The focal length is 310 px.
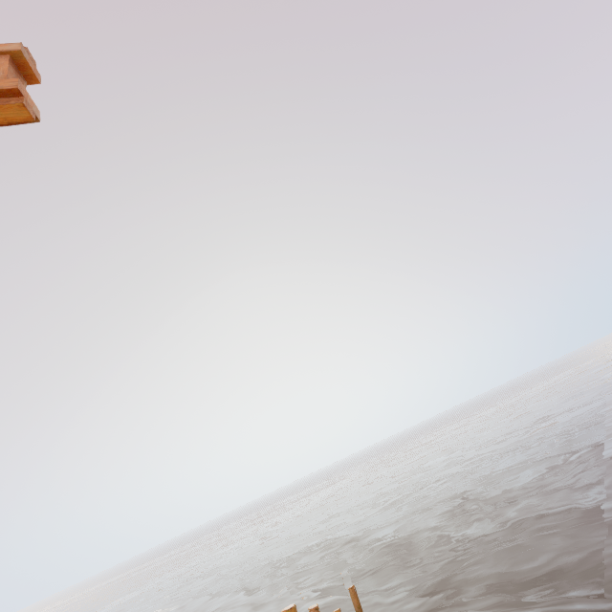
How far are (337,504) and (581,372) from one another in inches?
2467

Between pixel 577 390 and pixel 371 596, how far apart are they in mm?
45602

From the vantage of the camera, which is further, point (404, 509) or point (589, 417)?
point (589, 417)

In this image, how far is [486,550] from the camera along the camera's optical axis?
1115 centimetres

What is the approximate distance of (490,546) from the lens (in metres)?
11.3

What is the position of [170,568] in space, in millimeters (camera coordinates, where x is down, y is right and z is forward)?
(50182, -25868, 58500)

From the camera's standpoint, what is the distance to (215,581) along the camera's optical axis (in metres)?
27.5

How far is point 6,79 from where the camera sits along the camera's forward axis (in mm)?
2508

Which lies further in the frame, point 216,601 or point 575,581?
point 216,601

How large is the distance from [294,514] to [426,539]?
44.5 metres

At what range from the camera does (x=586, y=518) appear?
33.3ft

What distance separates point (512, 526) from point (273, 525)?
4917 cm

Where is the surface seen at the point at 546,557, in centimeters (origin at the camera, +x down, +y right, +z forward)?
(750, 719, 915)

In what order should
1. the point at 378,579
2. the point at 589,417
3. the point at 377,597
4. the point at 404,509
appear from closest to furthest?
the point at 377,597 < the point at 378,579 < the point at 404,509 < the point at 589,417

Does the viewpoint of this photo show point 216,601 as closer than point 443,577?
No

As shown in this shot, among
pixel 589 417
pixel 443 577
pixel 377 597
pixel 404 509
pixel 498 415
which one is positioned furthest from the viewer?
pixel 498 415

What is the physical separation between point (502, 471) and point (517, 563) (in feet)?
41.3

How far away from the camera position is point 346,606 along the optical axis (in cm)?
1180

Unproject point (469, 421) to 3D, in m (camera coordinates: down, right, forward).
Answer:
(28.85, 41.07, 76.62)

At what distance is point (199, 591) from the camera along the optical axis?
26.7 m

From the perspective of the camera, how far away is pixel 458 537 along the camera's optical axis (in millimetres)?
13258

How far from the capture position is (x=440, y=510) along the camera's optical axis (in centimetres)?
1814

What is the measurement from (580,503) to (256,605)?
1643 cm
